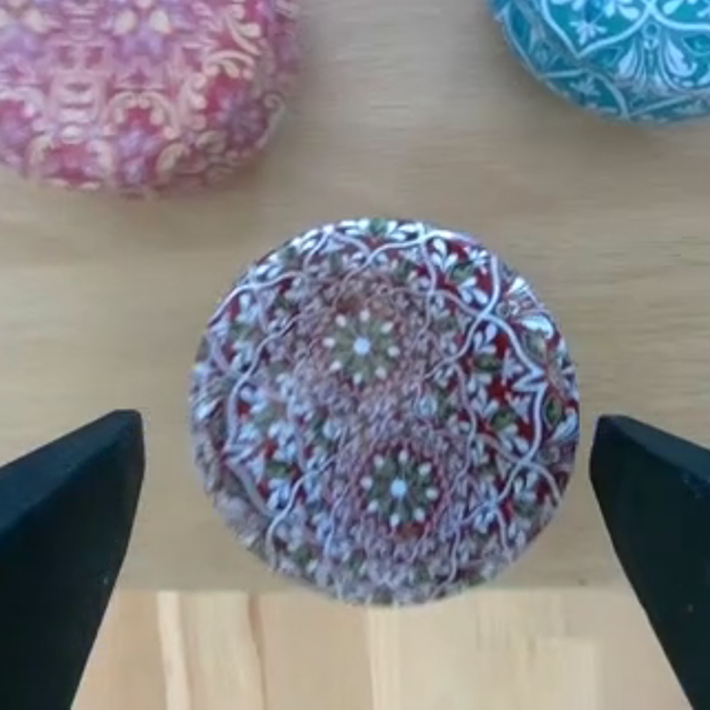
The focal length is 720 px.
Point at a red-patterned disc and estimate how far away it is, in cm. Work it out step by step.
Position in the image: (383, 399)
Edge pixels: (191, 411), (576, 411)
Span in pixels = 576 - 191 = 385 px
Physical span ≈ 6.0 cm
Depth = focal length × physical span / span in pixels = 720 × 6.0 / 385 = 11.2 cm
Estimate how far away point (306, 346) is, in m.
0.11
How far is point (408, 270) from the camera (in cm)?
11.0
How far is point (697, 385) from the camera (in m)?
0.14
